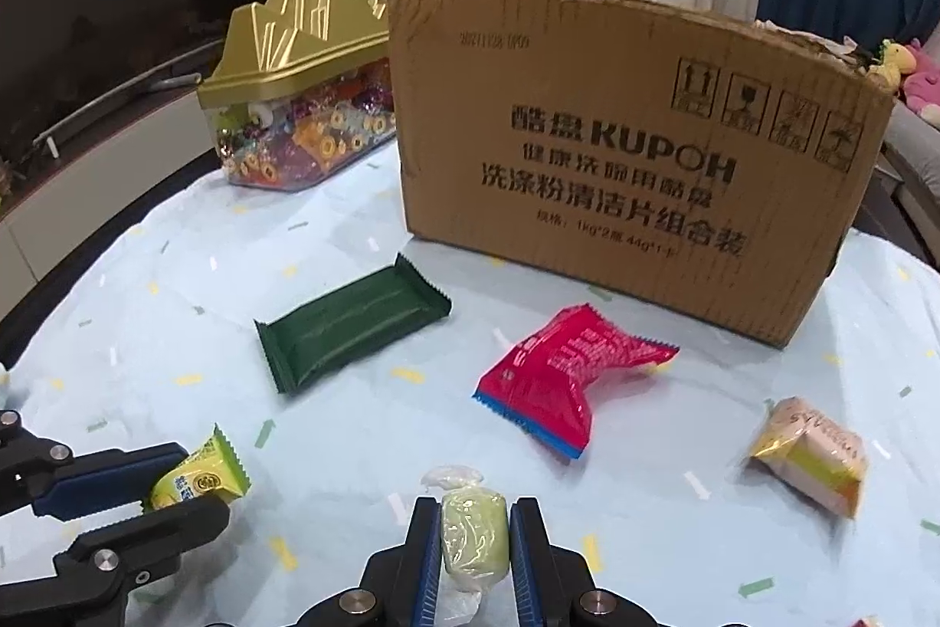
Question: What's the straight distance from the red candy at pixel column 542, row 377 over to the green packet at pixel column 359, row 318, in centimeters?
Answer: 9.4 cm

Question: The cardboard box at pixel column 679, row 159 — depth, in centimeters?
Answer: 17.2 cm

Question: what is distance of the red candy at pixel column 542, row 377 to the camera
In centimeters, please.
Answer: 18.1 cm

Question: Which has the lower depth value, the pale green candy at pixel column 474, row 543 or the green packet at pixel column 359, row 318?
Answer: the pale green candy

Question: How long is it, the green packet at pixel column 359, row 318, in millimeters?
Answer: 88 mm

